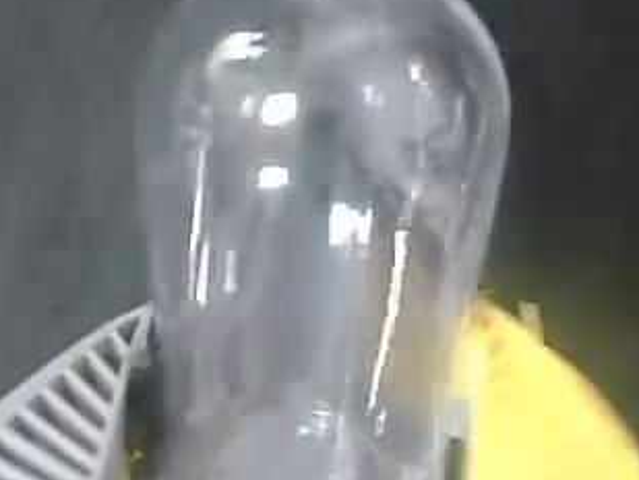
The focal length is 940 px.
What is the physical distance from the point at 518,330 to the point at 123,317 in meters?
0.061

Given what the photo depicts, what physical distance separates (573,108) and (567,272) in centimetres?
2.4

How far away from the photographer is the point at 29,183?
0.459 feet

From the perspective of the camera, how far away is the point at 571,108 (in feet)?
0.412

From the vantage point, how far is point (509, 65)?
12.4cm

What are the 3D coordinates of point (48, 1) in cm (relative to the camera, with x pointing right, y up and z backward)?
(-3.8, 3.3, -12.9)

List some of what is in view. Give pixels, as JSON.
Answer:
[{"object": "clear bottle", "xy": [317, 241]}]

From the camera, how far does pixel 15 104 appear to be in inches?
5.34

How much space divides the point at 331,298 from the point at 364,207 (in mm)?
13

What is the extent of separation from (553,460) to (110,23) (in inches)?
3.27

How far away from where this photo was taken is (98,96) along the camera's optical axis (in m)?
0.133

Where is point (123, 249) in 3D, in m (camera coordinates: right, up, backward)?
(-0.030, -0.001, -0.142)

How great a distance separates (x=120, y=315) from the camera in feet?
0.472

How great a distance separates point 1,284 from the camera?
0.483 feet

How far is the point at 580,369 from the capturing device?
0.139 meters
